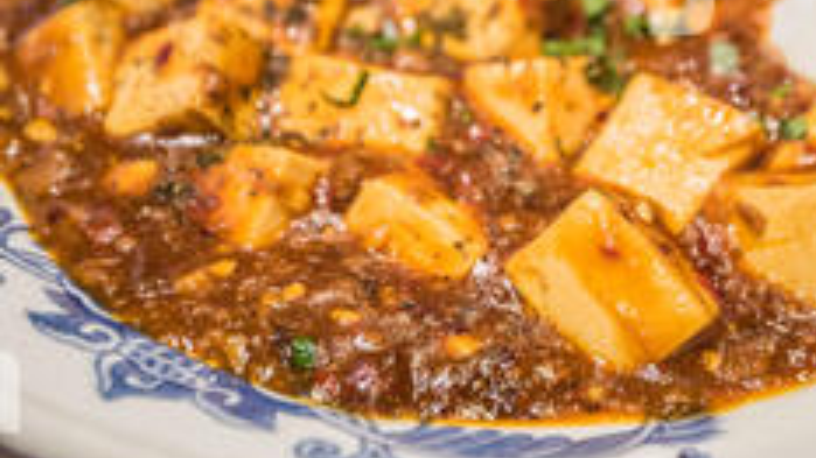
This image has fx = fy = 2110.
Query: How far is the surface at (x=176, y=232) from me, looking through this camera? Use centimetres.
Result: 32.1
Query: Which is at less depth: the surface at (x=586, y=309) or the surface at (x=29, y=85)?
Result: surface at (x=586, y=309)
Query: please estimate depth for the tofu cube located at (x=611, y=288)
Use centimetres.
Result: 30.2
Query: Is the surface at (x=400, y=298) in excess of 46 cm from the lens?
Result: no
